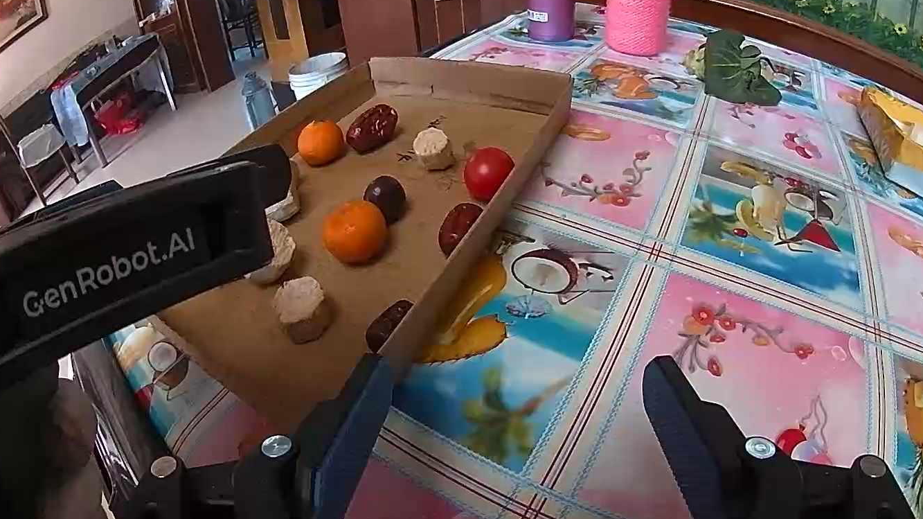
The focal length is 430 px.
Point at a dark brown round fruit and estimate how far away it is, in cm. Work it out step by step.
Pixel: (385, 192)
Endpoints: (372, 180), (403, 212)
Span in the image = sqrt((403 - 372)**2 + (212 - 180)**2) = 45 px
Physical span ~ 2.5 cm
Depth = focal length * physical span / span in the image = 430 * 2.5 / 45 = 23.9 cm
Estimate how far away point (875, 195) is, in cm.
26.2
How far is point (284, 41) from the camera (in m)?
1.82
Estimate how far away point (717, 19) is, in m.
1.05
